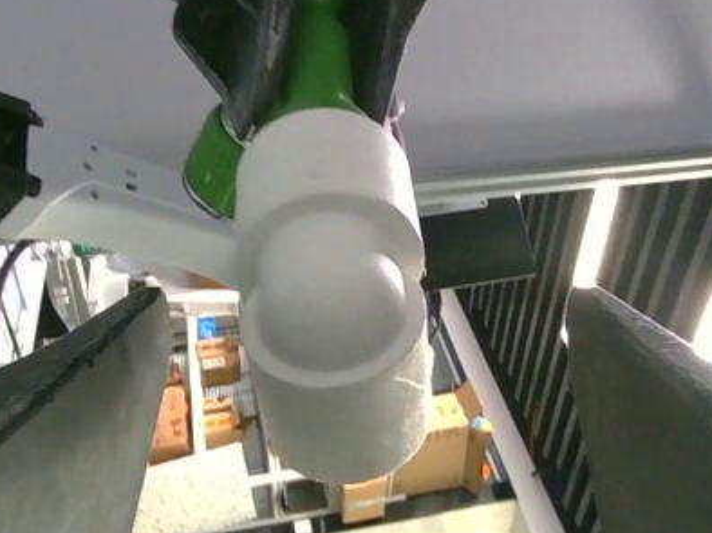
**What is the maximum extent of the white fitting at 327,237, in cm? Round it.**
7

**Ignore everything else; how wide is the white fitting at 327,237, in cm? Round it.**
3

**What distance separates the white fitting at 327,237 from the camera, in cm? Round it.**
13

